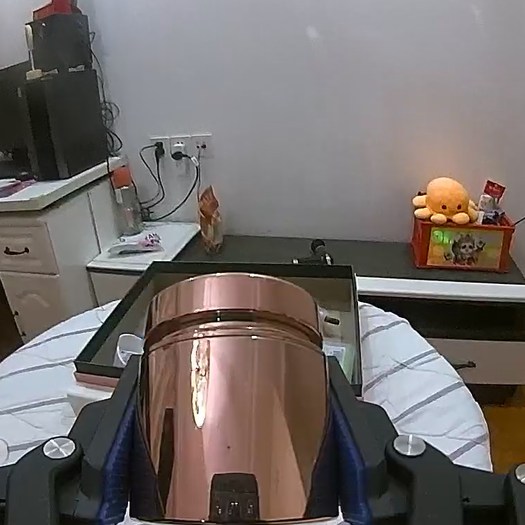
Prompt: I want to know how far the orange plush located at (444, 203) is from the shiny rose-gold cylinder located at (232, 390).
Options: 1275 millimetres | 2177 millimetres | 747 millimetres | 437 millimetres
Response: 1275 millimetres

Prompt: Give the depth of the orange plush located at (444, 203) relative to the camera.
Options: 684 millimetres | 1166 millimetres
Response: 1166 millimetres

Prompt: How wide is the shiny rose-gold cylinder located at (232, 390) where the fingers would close on it?
Options: 42 millimetres | 84 millimetres
Response: 42 millimetres

Prompt: Depth reading at the shiny rose-gold cylinder located at (232, 390)?
Options: 323 millimetres | 165 millimetres | 85 millimetres | 43 millimetres
Response: 85 millimetres

